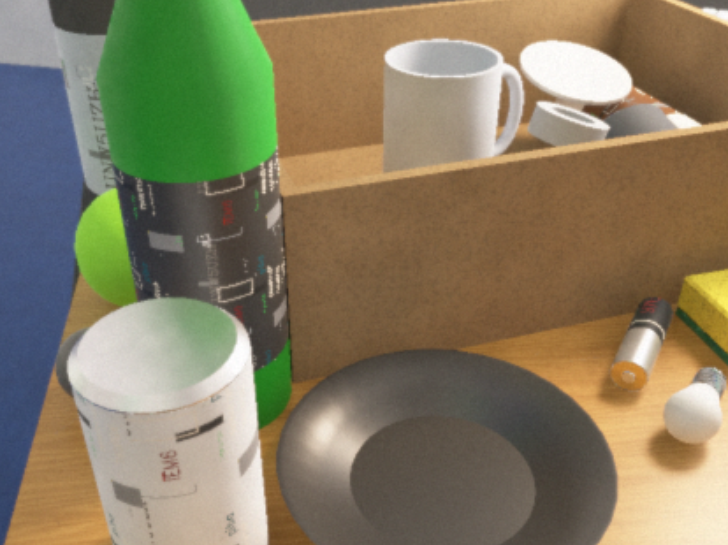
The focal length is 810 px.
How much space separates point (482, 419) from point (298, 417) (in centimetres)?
9.9

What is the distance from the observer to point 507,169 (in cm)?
42.9

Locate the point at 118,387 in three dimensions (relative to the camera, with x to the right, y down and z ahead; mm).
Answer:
(-84, 39, 271)

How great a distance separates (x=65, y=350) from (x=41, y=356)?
1.35 meters

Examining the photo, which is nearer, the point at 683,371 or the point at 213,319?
the point at 213,319

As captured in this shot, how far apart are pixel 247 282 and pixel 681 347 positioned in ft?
0.90

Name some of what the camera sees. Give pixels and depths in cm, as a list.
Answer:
- mug (445, 104): 55.8 cm
- can (174, 450): 27.8 cm
- plate (447, 473): 39.7 cm

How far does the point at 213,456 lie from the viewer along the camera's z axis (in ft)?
0.95

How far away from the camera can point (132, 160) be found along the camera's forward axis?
340 millimetres

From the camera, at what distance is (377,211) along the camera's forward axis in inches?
16.39

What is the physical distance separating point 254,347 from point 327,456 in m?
0.07

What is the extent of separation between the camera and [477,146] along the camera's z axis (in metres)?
0.58

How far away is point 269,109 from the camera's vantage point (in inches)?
13.88

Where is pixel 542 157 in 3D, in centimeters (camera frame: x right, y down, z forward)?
(9.4, -6.1, 43.2)

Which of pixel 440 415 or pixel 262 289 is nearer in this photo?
pixel 262 289

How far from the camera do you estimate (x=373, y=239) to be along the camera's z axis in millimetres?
425

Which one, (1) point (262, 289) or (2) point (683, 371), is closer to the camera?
(1) point (262, 289)

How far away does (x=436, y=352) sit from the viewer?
0.45 meters
